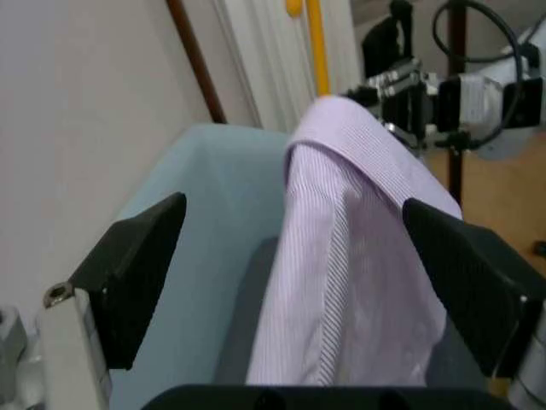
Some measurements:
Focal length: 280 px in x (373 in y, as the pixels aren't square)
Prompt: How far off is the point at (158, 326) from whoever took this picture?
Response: 25.2 inches

